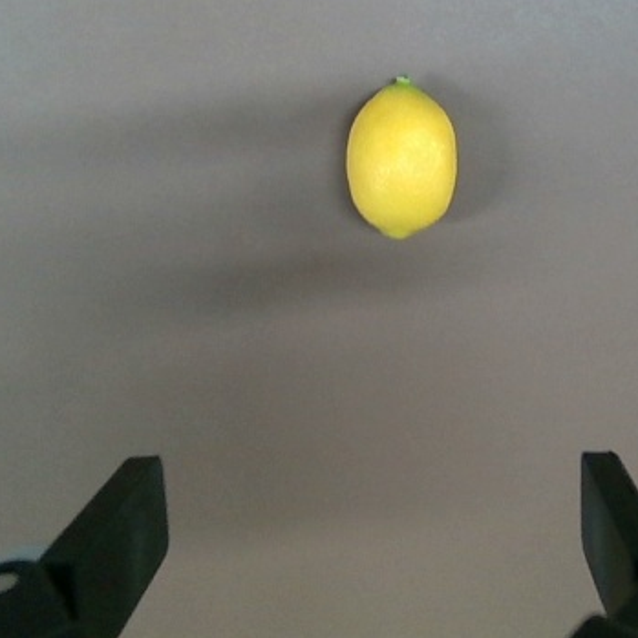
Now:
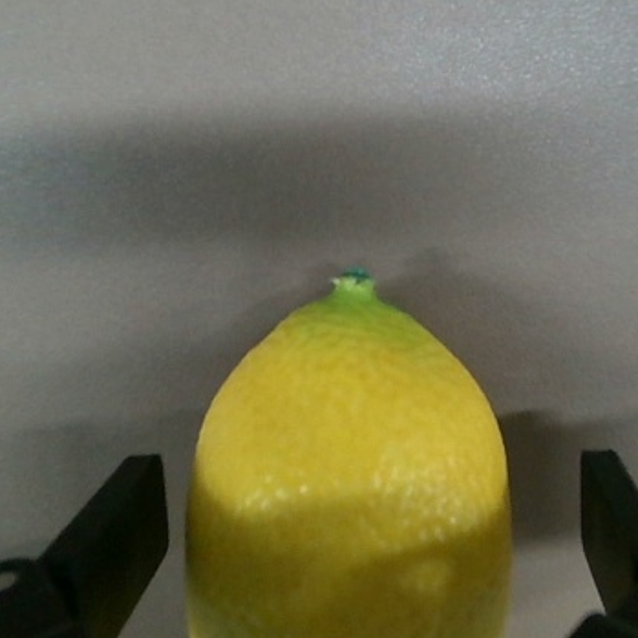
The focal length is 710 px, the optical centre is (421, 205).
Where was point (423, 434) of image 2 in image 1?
[435, 108]
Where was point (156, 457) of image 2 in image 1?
on the gripper
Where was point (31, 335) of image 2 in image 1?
[289, 95]
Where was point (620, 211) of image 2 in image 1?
[510, 47]
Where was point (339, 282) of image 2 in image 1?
[405, 73]
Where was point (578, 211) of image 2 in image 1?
[494, 47]
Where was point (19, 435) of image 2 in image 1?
[283, 135]
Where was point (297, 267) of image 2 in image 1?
[389, 69]
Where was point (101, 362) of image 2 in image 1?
[315, 106]
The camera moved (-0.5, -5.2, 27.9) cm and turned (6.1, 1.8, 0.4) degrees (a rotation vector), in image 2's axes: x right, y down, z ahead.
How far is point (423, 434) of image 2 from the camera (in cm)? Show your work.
In image 1: (435, 108)
Lens distortion: small
Corrected for the turn = (435, 108) rotated by (-6.1, -1.8, -0.4) degrees = (412, 184)
Shift in y = 184 − 434 = -250 px
Pixels from centre = 184 − 205 = -21 px
Depth = (focal length × move down − pixels from centre × move ahead) / shift = (710 × (-5.2) − (-21) × 27.9) / (-250) = (-3692 − (-585.9)) / (-250) = -3106.1 / (-250) = 12.4 cm
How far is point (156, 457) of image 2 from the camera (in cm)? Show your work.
In image 1: it moves with the camera, so can't triangulate
Depth by eye ≈ 14.6 cm
